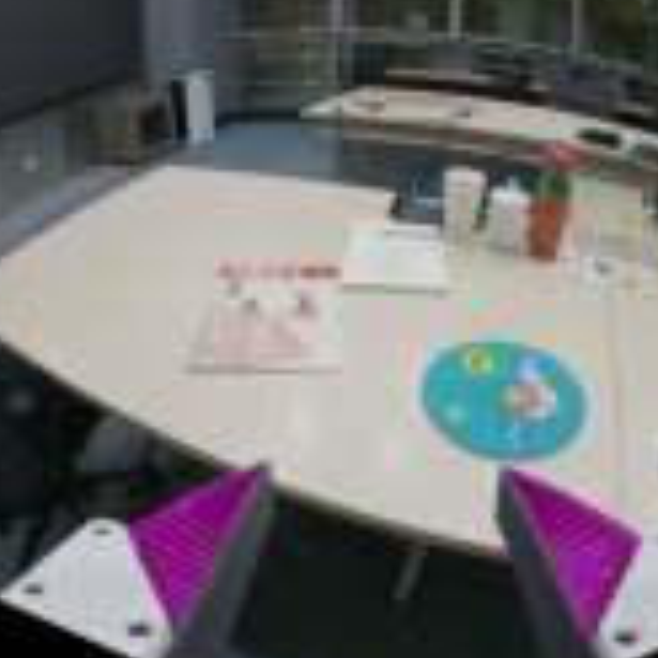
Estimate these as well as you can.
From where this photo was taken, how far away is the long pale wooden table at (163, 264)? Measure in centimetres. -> 88.1 centimetres
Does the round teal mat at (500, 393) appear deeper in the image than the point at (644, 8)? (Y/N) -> N
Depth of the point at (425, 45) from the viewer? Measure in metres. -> 4.334 metres
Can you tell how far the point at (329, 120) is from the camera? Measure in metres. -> 2.070 metres
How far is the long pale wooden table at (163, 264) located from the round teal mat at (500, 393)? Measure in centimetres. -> 66.2 centimetres
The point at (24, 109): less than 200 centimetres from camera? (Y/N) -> N
